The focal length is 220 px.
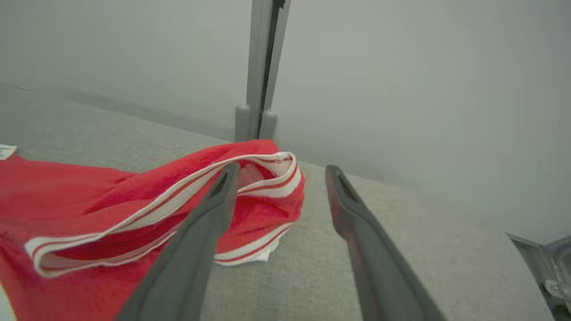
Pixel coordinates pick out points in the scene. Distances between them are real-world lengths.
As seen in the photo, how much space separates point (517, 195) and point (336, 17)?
0.65 m

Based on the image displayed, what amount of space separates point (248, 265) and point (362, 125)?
425 millimetres

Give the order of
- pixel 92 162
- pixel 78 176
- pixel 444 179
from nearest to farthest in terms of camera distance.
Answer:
1. pixel 78 176
2. pixel 92 162
3. pixel 444 179

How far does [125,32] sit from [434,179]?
841 millimetres

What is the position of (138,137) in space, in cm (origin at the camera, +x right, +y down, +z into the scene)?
(-20.6, -2.8, 30.5)

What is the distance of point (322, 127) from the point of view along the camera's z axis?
1.816 feet

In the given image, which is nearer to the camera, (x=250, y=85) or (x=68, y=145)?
(x=68, y=145)

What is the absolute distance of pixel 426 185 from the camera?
60.6cm

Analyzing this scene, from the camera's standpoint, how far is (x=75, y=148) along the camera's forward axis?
264mm

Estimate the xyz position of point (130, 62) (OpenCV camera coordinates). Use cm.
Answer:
(-37.7, -23.4, 52.4)

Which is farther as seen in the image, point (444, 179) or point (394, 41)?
point (444, 179)

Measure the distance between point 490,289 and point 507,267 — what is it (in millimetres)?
66

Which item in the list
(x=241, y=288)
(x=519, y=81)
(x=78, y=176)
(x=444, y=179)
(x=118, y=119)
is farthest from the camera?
(x=444, y=179)

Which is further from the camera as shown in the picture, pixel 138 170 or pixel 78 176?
pixel 138 170

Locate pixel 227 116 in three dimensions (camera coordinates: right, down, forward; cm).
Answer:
(-15.1, -11.1, 58.2)

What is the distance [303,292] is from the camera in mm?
201

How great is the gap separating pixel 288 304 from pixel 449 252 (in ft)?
0.74

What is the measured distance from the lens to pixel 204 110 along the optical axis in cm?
58.1

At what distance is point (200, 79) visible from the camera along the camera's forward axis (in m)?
0.52

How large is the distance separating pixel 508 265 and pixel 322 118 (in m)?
0.41

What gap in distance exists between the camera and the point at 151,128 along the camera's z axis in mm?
330

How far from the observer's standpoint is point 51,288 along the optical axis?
0.523 ft

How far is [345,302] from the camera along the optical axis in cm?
20.2
